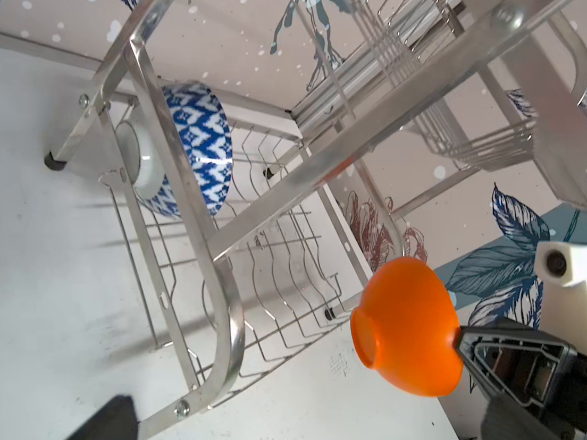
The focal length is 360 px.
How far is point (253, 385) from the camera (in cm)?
37.0
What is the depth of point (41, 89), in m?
0.351
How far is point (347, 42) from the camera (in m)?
0.712
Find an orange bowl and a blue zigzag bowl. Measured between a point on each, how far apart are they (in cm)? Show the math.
Orange bowl: pixel (407, 329), depth: about 27.6 cm
Blue zigzag bowl: pixel (202, 142), depth: about 26.7 cm
Gap in the image plane: about 20.5 cm
Depth gap = 27.6 - 26.7 = 0.9 cm
Total distance = sqrt(gap in the image plane^2 + depth gap^2) = sqrt(20.5^2 + 0.9^2) = 20.5 cm
